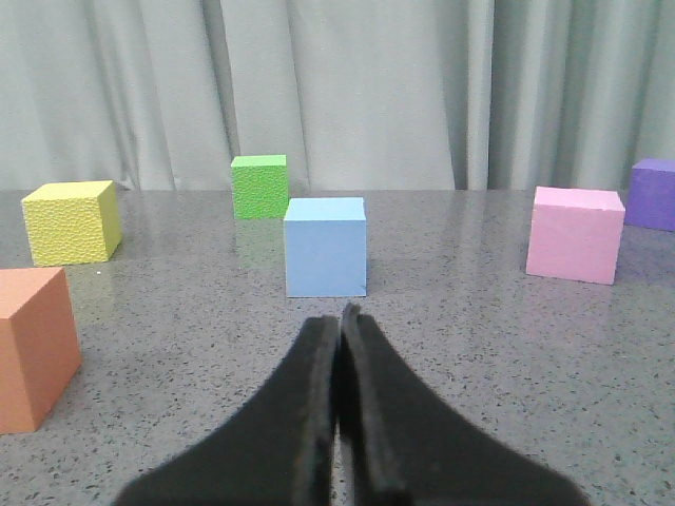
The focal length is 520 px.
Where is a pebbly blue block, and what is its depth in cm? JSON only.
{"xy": [324, 229], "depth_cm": 36.9}
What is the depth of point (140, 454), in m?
0.24
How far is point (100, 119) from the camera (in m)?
0.70
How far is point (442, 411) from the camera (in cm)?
7.6
